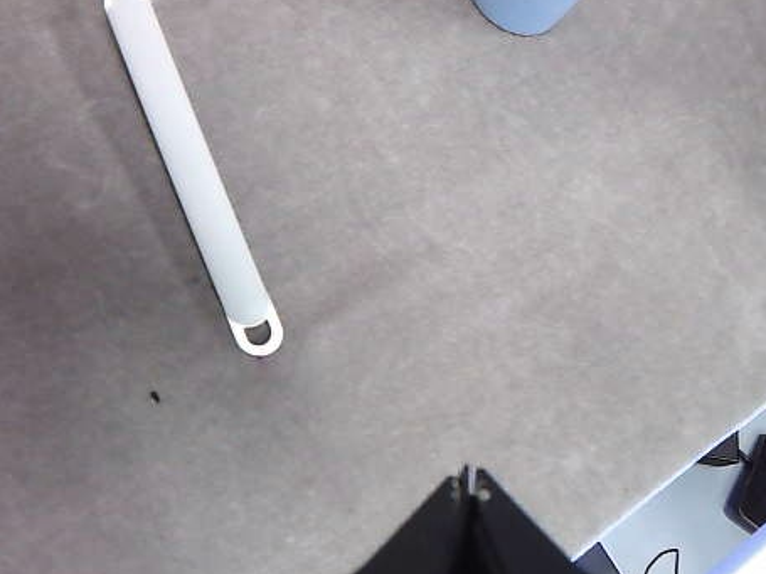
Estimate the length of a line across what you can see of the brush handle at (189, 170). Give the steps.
Physical span ≈ 1.8 cm
Endpoints: (170, 178), (212, 161)
Span in pixels = √((212 − 170)² + (178 − 161)²) = 45 px
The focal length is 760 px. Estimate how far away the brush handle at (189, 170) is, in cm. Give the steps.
Distance = focal length × physical span / span in pixels = 760 × 1.8 / 45 = 30.4 cm
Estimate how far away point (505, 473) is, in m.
0.342
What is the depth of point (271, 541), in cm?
30.3
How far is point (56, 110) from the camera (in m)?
0.325
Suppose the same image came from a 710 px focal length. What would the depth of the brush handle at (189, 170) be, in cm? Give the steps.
Distance = focal length × physical span / span in pixels = 710 × 1.8 / 45 = 28.4 cm
